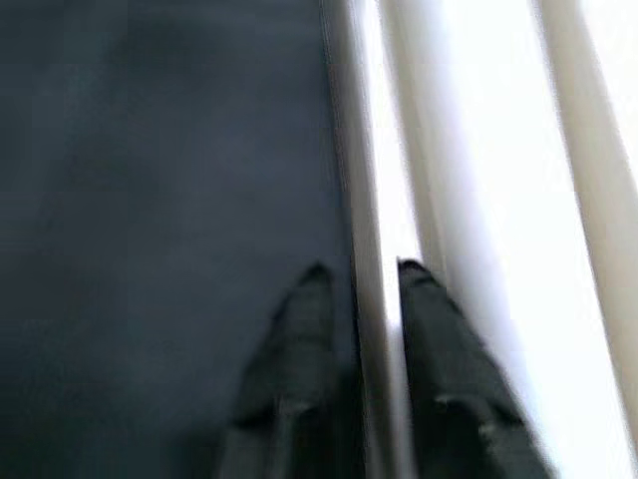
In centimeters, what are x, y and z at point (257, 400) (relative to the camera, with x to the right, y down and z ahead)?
(-0.9, 2.5, 6.1)

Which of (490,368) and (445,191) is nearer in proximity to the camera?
(490,368)

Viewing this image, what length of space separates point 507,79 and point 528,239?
43 millimetres

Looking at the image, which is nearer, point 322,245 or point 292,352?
point 292,352

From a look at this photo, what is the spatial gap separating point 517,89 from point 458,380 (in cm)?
7.8

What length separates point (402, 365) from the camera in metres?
0.08

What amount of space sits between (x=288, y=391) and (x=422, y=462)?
26 millimetres

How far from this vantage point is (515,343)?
0.08m

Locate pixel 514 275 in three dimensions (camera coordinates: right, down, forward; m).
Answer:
(0.043, 0.009, 0.088)

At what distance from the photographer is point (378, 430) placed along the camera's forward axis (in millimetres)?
78

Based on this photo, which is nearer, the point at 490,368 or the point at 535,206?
the point at 490,368

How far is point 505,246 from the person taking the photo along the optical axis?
91 mm

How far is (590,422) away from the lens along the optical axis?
3.15 inches

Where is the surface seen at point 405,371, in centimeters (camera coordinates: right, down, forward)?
(1.6, 2.6, 7.7)

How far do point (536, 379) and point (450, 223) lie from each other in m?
0.04

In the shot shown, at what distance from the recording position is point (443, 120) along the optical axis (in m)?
0.11

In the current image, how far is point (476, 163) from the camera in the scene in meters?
0.10

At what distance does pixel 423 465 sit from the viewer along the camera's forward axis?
2.60 inches

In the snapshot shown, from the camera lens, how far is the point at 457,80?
106 mm

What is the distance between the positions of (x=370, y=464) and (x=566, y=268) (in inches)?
2.39
